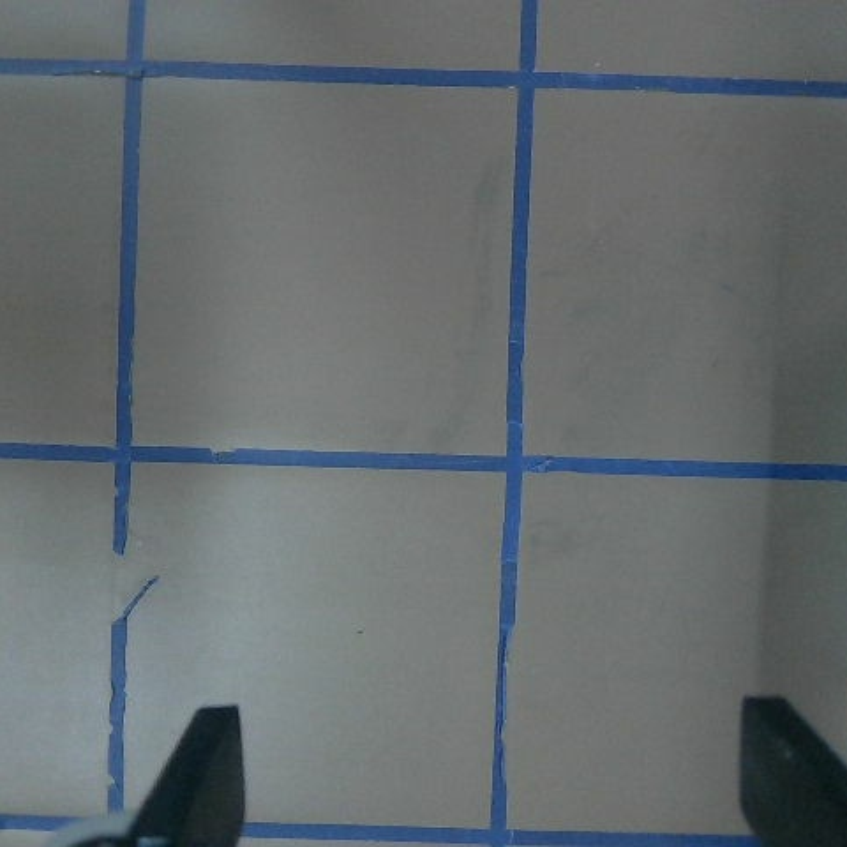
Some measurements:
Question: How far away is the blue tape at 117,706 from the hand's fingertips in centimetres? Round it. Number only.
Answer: 44

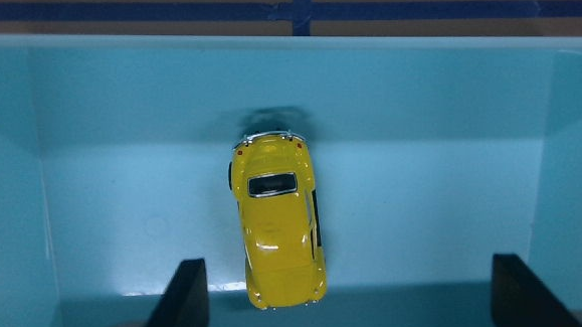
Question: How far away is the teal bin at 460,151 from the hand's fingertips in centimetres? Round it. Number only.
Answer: 14

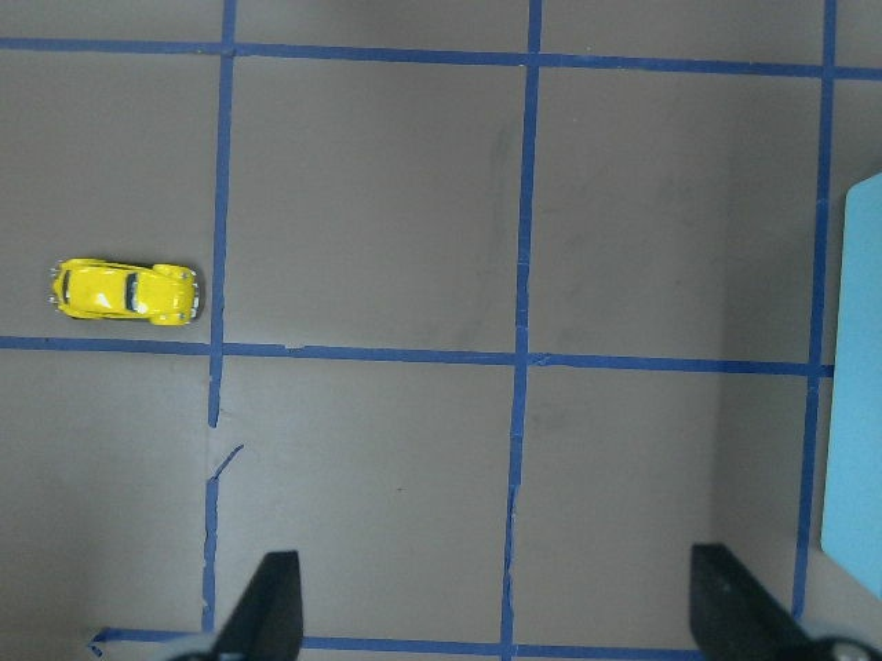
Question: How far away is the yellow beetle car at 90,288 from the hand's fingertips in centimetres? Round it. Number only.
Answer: 45

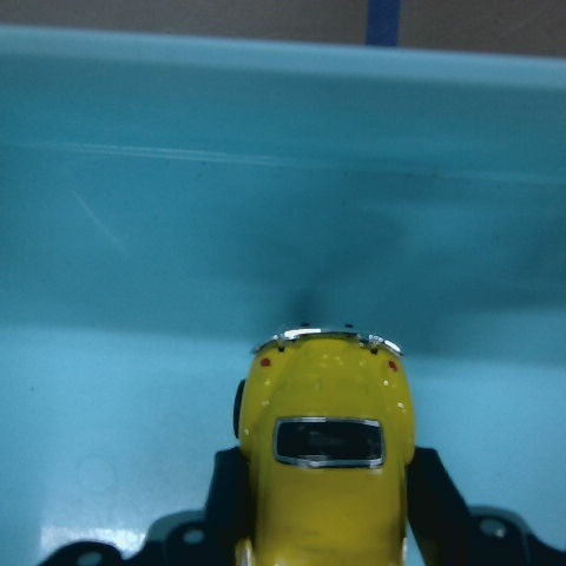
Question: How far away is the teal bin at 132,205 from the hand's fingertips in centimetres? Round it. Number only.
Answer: 11

